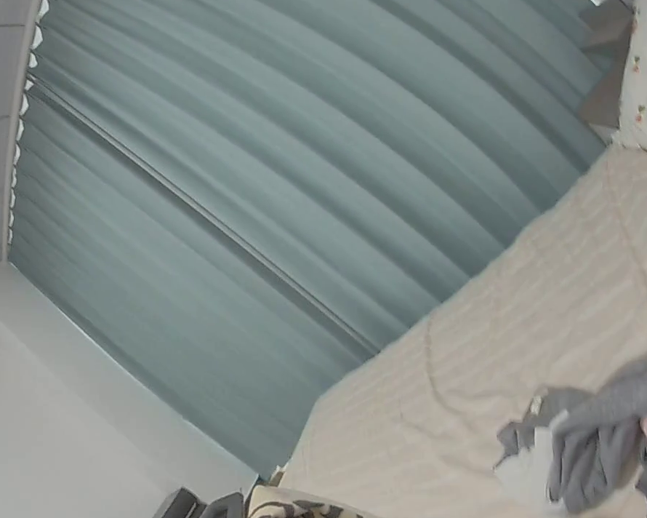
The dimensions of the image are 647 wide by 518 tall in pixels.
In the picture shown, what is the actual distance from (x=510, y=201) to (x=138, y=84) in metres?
1.732

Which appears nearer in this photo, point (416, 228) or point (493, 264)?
point (493, 264)

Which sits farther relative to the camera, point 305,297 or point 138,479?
point 138,479

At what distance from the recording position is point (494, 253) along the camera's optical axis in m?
1.530

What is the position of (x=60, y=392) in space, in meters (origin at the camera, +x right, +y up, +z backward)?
(-1.953, -0.990, -2.260)

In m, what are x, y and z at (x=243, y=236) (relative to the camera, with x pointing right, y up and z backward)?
(-0.385, 0.115, -1.821)

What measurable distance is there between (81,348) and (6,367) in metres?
0.703

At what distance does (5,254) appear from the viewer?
8.165ft

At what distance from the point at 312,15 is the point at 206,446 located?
283.6 cm

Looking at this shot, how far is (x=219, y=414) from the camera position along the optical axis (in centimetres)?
250.4

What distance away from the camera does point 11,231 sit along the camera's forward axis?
2.370 m

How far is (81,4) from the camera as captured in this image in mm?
1488

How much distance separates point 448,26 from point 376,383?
1328 millimetres

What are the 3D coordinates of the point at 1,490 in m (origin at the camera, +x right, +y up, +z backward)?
(-2.179, -1.602, -1.683)

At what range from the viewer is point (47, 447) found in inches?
82.37

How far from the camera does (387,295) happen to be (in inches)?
68.64

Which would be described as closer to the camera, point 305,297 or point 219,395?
point 305,297

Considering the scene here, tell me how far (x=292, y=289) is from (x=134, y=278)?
1.066 meters

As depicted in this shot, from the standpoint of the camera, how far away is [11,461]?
6.067 feet

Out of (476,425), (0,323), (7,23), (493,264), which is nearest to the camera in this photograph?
(476,425)

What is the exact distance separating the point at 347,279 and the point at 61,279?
217.2 centimetres

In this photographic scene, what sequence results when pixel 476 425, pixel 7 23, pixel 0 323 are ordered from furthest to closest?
pixel 0 323
pixel 7 23
pixel 476 425

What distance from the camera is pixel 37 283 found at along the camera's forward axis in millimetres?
2534
